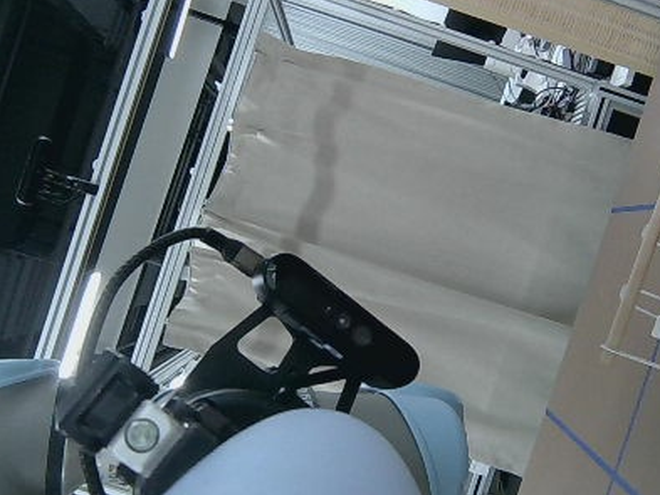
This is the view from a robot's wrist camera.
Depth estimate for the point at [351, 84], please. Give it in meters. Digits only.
2.08
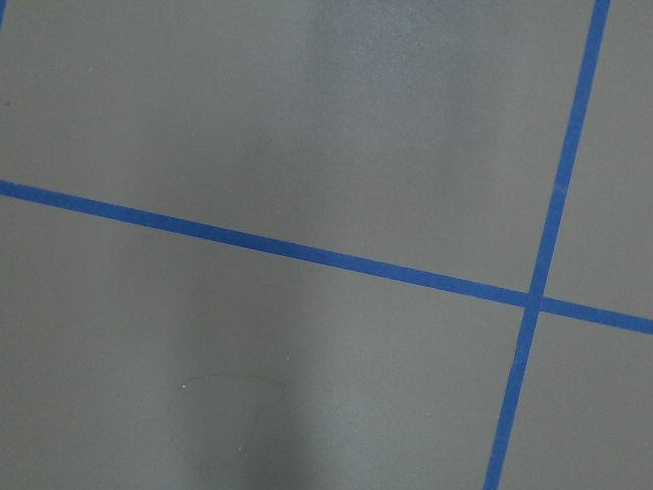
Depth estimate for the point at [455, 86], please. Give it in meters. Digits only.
0.32
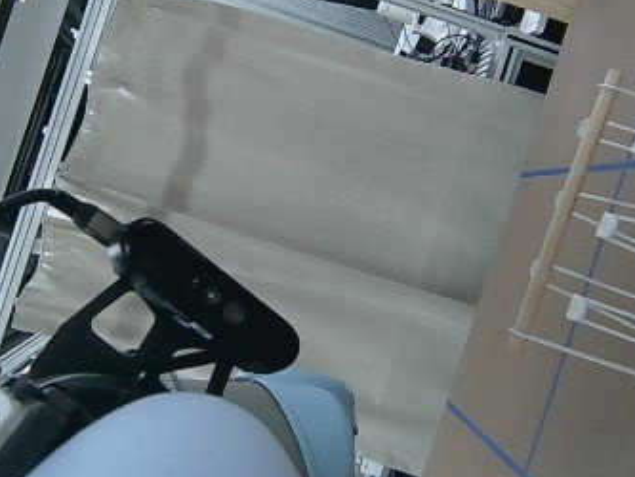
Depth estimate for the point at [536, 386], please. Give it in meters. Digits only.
1.16
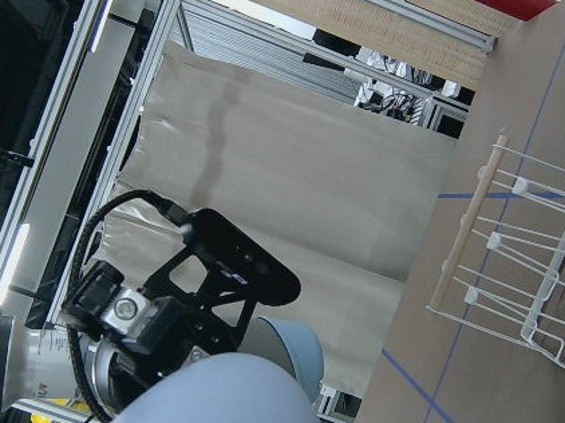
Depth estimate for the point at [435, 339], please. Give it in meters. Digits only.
1.20
